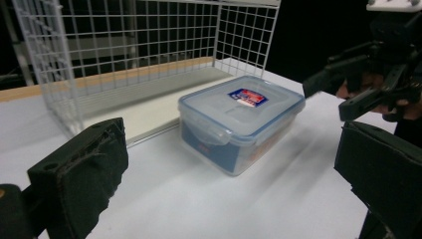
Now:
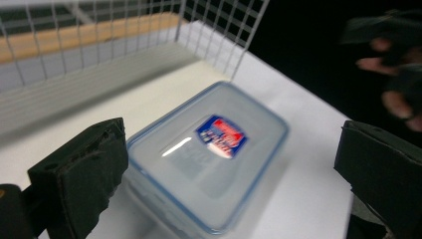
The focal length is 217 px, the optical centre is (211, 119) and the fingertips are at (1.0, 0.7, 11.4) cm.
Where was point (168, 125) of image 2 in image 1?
[208, 91]
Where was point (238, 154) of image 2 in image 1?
[260, 105]
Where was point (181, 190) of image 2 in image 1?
[218, 117]
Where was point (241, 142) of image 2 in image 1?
[263, 100]
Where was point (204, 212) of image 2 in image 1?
[235, 128]
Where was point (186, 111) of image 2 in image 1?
[221, 86]
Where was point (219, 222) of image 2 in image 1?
[246, 133]
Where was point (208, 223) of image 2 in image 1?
[238, 133]
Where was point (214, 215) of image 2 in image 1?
[243, 130]
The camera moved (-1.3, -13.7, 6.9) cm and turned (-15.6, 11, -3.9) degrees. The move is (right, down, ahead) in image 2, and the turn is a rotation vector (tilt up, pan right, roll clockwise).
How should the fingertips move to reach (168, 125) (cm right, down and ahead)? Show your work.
In image 1: (208, 91)
Lens distortion: small
Corrected for the turn = (208, 91) rotated by (15.6, -11, 3.9) degrees = (168, 24)
Shift in y = 24 − 125 = -101 px
Pixels from centre = 24 − 119 = -95 px
Depth = (focal length × move down − pixels from centre × move ahead) / shift = (217 × (-13.7) − (-95) × 6.9) / (-101) = (-2972.9 − (-655.5)) / (-101) = -2317.4 / (-101) = 22.9 cm
Right of the camera = (x − centre x) × depth / focal length = (168 − 211) × 22.9 / 217 = -4.5 cm
Down from the camera = (y − centre y) × depth / focal length = (125 − 119) × 22.9 / 217 = 0.6 cm
From the fingertips = (right, down, depth) − fingertips = (-4.5, 0.6, 22.9) − (1.0, 0.7, 11.4) = (-5.5, -0.1, 11.5) cm
Would closing now pinch that exact spot? no
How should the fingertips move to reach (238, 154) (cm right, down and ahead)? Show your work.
In image 1: (260, 105)
Lens distortion: small
Corrected for the turn = (260, 105) rotated by (15.6, -11, 3.9) degrees = (222, 46)
Shift in y = 46 − 154 = -108 px
Pixels from centre = 46 − 119 = -73 px
Depth = (focal length × move down − pixels from centre × move ahead) / shift = (217 × (-13.7) − (-73) × 6.9) / (-108) = (-2972.9 − (-503.7)) / (-108) = -2469.2 / (-108) = 22.9 cm
Right of the camera = (x − centre x) × depth / focal length = (238 − 211) × 22.9 / 217 = 2.8 cm
Down from the camera = (y − centre y) × depth / focal length = (154 − 119) × 22.9 / 217 = 3.7 cm
From the fingertips = (right, down, depth) − fingertips = (2.8, 3.7, 22.9) − (1.0, 0.7, 11.4) = (1.8, 3.0, 11.5) cm
Would closing now pinch that exact spot? no
